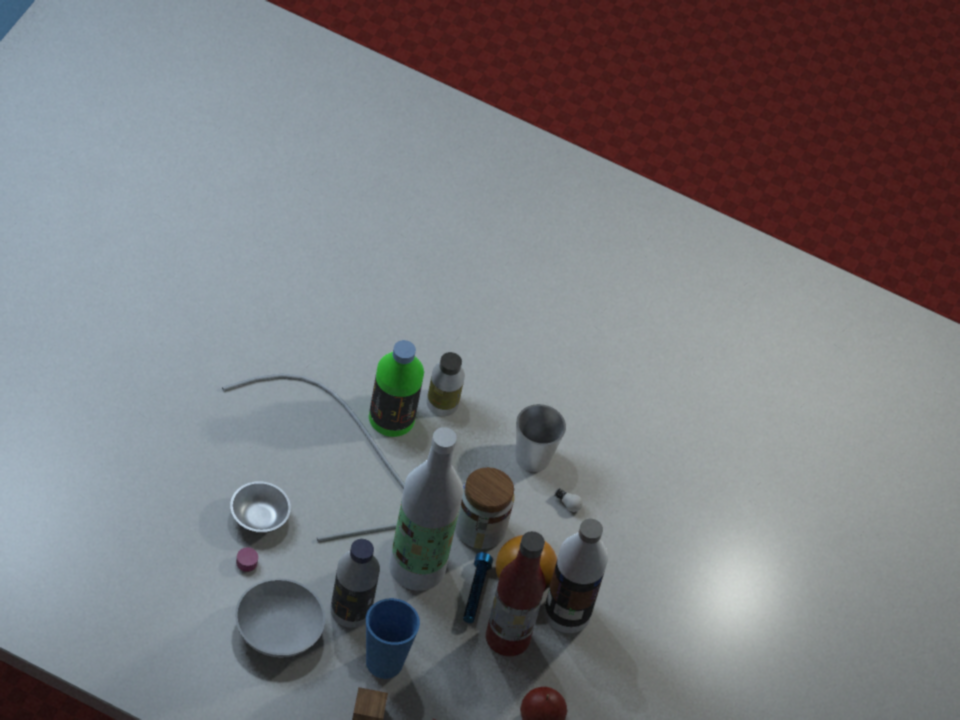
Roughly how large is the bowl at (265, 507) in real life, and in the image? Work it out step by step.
True size: about 8.0 cm
Edge pixels: (230, 507), (290, 507)
Apparent size = 290 - 230 = 60 px
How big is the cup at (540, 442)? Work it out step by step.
True size: about 9.0 cm
Edge pixels: (540, 404), (540, 470)
Apparent size = 470 - 404 = 66 px
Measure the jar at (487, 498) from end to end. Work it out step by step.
True size: about 11.1 cm
Edge pixels: (478, 547), (493, 468)
Apparent size = sqrt((493 - 478)^2 + (547 - 468)^2) = 80 px
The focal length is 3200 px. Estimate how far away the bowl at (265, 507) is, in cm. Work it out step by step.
Distance = focal length * true size / apparent size = 3200 * 8.0 / 60 = 426.7 cm
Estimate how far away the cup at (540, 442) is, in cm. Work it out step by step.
Distance = focal length * true size / apparent size = 3200 * 9.0 / 66 = 436.4 cm
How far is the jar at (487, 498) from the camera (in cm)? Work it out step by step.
Distance = focal length * true size / apparent size = 3200 * 11.1 / 80 = 444.0 cm
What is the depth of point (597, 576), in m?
4.129
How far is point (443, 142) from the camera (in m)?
4.706
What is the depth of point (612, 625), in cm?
424.5
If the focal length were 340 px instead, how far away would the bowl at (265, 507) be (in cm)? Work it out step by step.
Distance = focal length * true size / apparent size = 340 * 8.0 / 60 = 45.3 cm
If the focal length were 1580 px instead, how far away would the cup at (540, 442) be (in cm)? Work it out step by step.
Distance = focal length * true size / apparent size = 1580 * 9.0 / 66 = 215.5 cm
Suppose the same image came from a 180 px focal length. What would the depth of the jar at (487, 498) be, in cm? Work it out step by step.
Distance = focal length * true size / apparent size = 180 * 11.1 / 80 = 25.0 cm
